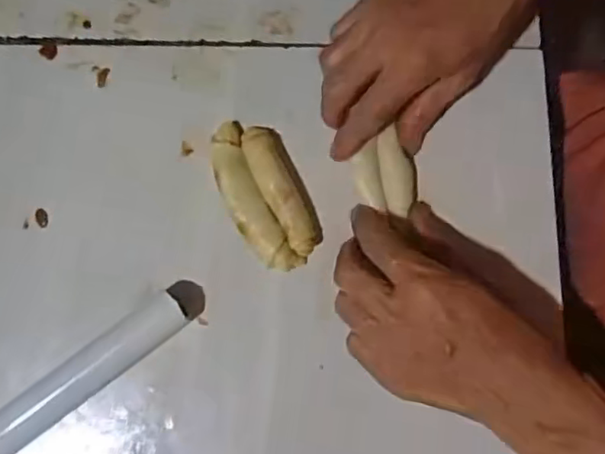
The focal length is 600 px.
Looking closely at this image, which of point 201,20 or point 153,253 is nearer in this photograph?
point 201,20

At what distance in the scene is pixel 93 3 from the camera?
411 millimetres

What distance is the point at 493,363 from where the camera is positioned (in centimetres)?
31.5

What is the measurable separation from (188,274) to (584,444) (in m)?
0.307

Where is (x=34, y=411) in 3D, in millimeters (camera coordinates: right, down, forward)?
(-159, 108, 370)

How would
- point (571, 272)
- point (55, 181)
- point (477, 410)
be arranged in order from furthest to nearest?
point (55, 181) > point (571, 272) > point (477, 410)

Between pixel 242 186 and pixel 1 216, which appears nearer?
pixel 242 186

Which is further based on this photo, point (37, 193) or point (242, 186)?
point (37, 193)

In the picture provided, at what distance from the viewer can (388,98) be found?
34.5cm

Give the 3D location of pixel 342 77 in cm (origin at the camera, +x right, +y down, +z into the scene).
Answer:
(2.5, -9.2, 35.8)

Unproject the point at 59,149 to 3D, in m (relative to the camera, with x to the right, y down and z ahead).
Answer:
(-0.200, -0.064, 0.487)

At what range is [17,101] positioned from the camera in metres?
0.469

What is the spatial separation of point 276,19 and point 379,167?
0.132 metres

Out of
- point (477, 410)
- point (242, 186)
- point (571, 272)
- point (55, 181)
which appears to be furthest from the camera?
point (55, 181)

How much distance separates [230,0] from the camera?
41.1 cm

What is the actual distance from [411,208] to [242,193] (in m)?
0.108

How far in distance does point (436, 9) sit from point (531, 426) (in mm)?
224

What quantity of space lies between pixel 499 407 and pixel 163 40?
1.021 ft

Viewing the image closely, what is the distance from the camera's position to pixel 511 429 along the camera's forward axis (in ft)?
1.035

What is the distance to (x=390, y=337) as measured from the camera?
0.328 m

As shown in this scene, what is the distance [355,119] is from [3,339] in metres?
0.305

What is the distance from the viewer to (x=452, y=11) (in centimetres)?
32.3

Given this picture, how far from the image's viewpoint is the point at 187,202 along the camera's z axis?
507mm
